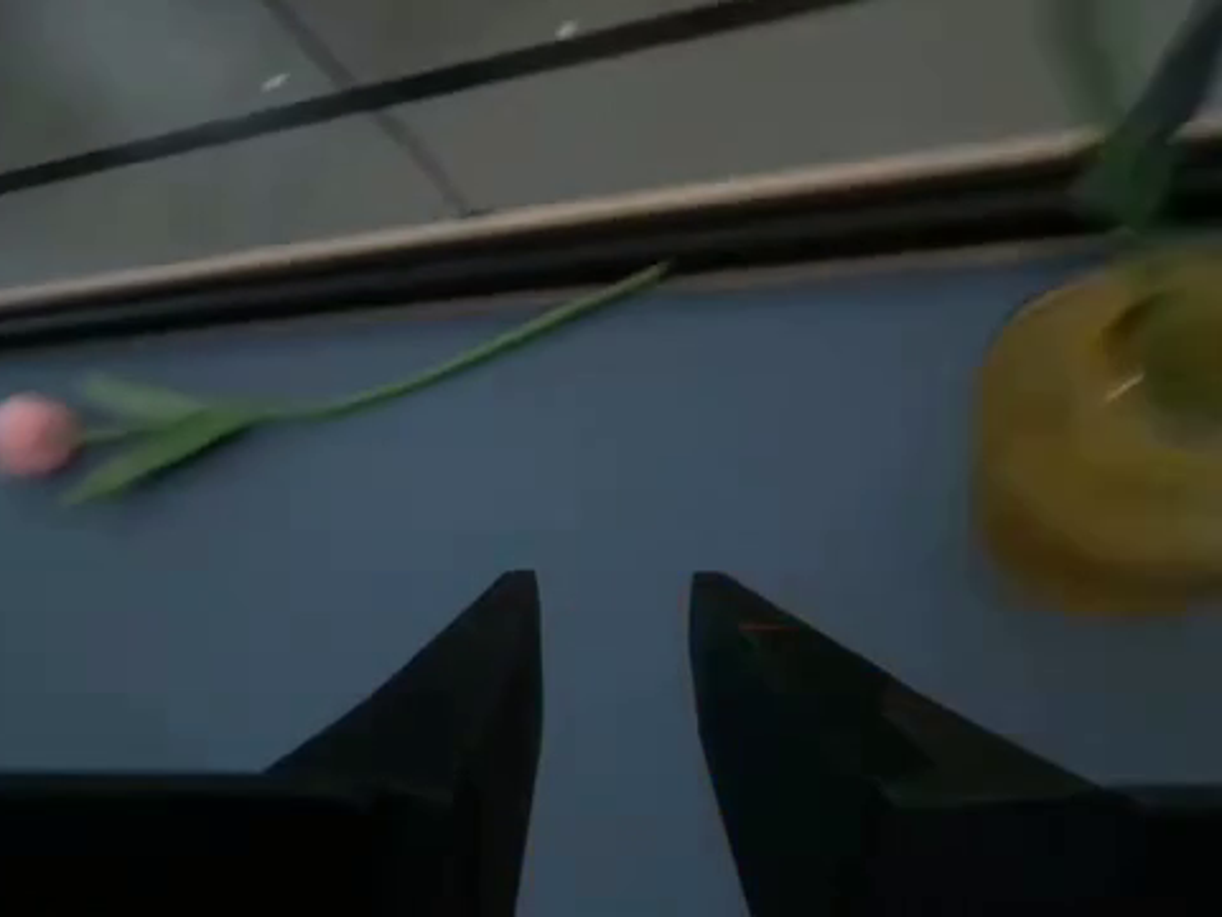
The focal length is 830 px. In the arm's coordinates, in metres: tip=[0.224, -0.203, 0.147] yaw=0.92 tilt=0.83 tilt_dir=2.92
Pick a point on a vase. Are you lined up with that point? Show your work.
Vase: at (1159, 419)
Where the gripper would land if lowered straight down: (798, 705)
Gap right in the picture ≈ 0.080 m
Gap up in the picture ≈ 0.038 m
Picture right, in the arm's axes = (cos(yaw), sin(yaw)) = (cos(0.92), sin(0.92)) = (0.606, 0.796)
Picture up, in the arm's axes = (-sin(yaw), cos(yaw)) = (-0.796, 0.606)
Move = gap right * picture right + gap up * picture up = 0.080 * (0.606, 0.796) + 0.038 * (-0.796, 0.606) = (0.018, 0.087) m
Target = tip + move = (0.224, -0.203) + (0.018, 0.087) = (0.242, -0.116) m
Distance to move = sqrt(0.018^2 + 0.087^2) = 0.089 m
Lined up (within 0.02 m)? 0.089 >= 0.02, so no
